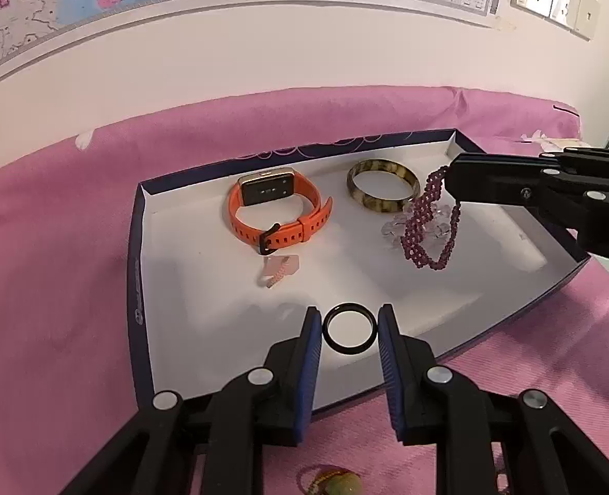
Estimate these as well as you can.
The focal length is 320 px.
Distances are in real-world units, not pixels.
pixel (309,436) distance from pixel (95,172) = 30 cm
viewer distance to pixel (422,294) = 19 cm
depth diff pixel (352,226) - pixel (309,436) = 9 cm
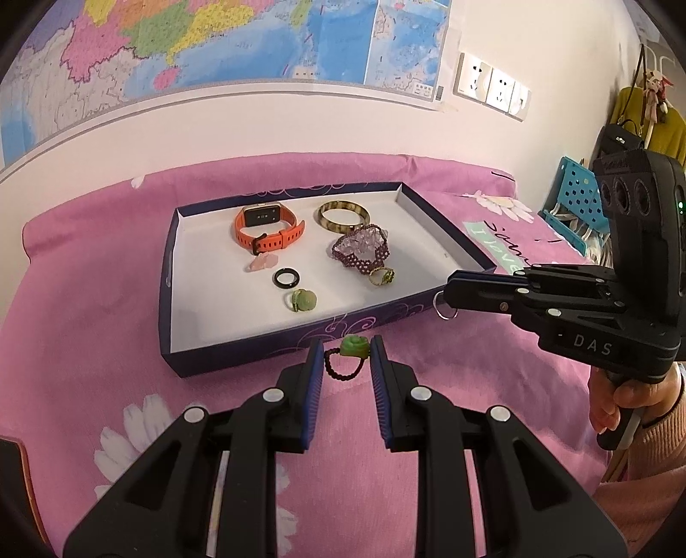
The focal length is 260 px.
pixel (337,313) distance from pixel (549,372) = 21 cm
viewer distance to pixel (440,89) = 35 cm
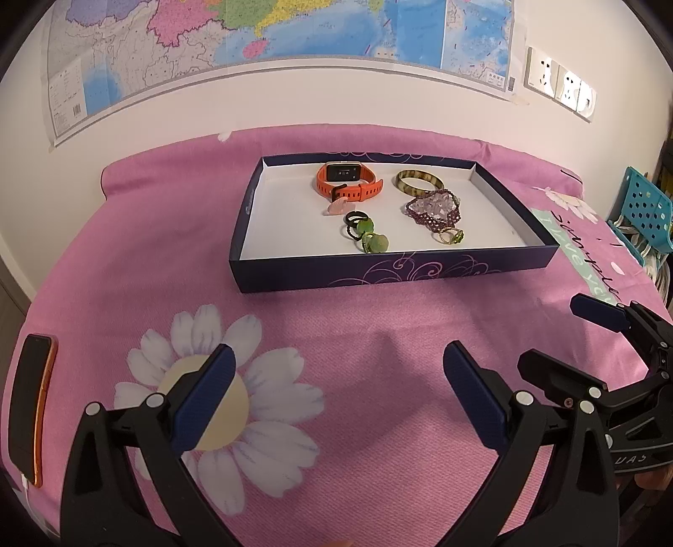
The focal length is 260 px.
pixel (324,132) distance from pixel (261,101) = 11 cm
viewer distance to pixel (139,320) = 15 cm
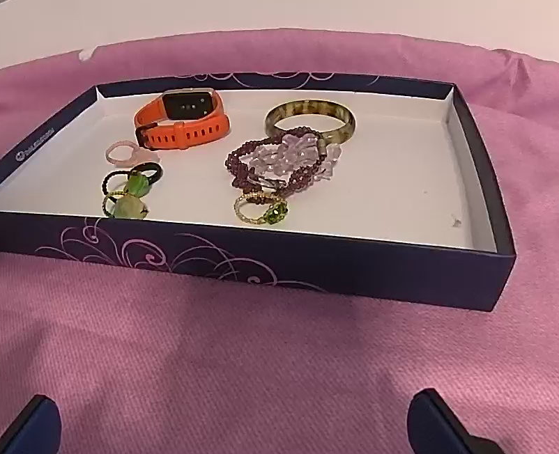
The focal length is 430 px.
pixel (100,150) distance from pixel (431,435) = 29 cm
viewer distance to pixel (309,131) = 24 cm
